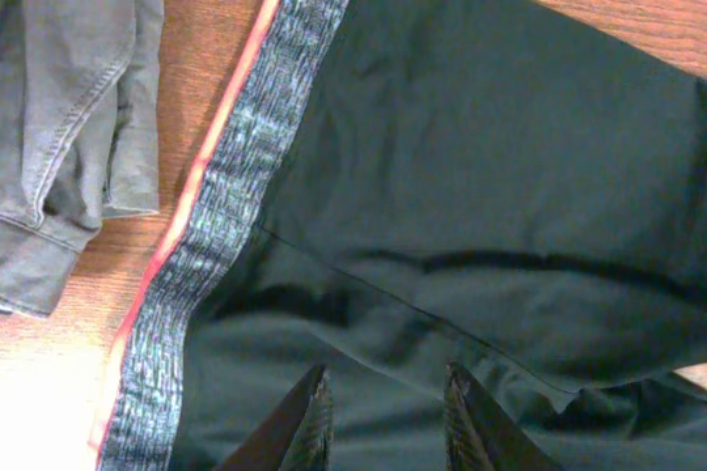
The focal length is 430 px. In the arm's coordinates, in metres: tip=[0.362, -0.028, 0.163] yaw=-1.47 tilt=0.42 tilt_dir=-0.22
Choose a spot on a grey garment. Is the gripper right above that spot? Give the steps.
Grey garment: at (50, 131)
Where the gripper would land: (350, 273)
Offset right in the image ~ -0.140 m
Offset up in the image ~ 0.074 m
Image right, in the arm's axes = (cos(yaw), sin(yaw)) = (cos(-1.47), sin(-1.47)) = (0.101, -0.995)
Image up, in the arm's axes = (-sin(yaw), cos(yaw)) = (0.995, 0.101)
Move = offset right * image right + offset up * image up = -0.140 * (0.101, -0.995) + 0.074 * (0.995, 0.101) = (0.059, 0.147) m
New position = tip + move = (0.362, -0.028) + (0.059, 0.147) = (0.421, 0.119) m
Length of the move = sqrt(0.059**2 + 0.147**2) = 0.158 m
Lined up (within 0.02 m)? 0.158 >= 0.02, so no
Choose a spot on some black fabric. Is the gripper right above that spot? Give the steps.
Black fabric: at (496, 196)
Where the gripper would land: (350, 273)
Offset right in the image ~ 0.094 m
Offset up in the image ~ 0.050 m
Image right, in the arm's axes = (cos(yaw), sin(yaw)) = (cos(-1.47), sin(-1.47)) = (0.101, -0.995)
Image up, in the arm's axes = (-sin(yaw), cos(yaw)) = (0.995, 0.101)
Move = offset right * image right + offset up * image up = 0.094 * (0.101, -0.995) + 0.050 * (0.995, 0.101) = (0.059, -0.088) m
New position = tip + move = (0.362, -0.028) + (0.059, -0.088) = (0.421, -0.116) m
Length of the move = sqrt(0.059**2 + (-0.088)**2) = 0.106 m
Lined up (within 0.02 m)? 0.106 >= 0.02, so no
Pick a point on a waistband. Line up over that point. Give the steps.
Waistband: at (220, 224)
Where the gripper would land: (350, 273)
Offset right in the image ~ -0.076 m
Offset up in the image ~ 0.030 m
Image right, in the arm's axes = (cos(yaw), sin(yaw)) = (cos(-1.47), sin(-1.47)) = (0.101, -0.995)
Image up, in the arm's axes = (-sin(yaw), cos(yaw)) = (0.995, 0.101)
Move = offset right * image right + offset up * image up = -0.076 * (0.101, -0.995) + 0.030 * (0.995, 0.101) = (0.022, 0.079) m
New position = tip + move = (0.362, -0.028) + (0.022, 0.079) = (0.384, 0.051) m
Length of the move = sqrt(0.022**2 + 0.079**2) = 0.082 m
Lined up before moving (within 0.02 m)? 0.082 >= 0.02, so no
